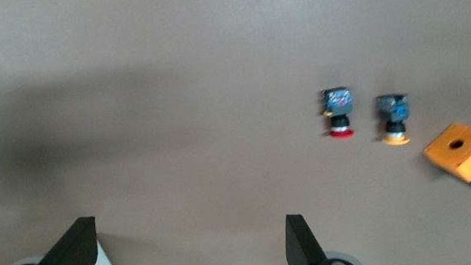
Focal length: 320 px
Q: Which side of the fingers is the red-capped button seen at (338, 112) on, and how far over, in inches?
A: right: 8.3 inches
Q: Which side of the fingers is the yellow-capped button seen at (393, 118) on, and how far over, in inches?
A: right: 11.7 inches
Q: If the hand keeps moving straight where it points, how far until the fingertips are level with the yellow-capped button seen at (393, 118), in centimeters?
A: 33.6 centimeters
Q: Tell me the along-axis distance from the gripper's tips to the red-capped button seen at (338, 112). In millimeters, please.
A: 338 millimeters
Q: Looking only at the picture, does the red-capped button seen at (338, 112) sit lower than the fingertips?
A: no
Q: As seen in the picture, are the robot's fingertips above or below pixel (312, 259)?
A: above
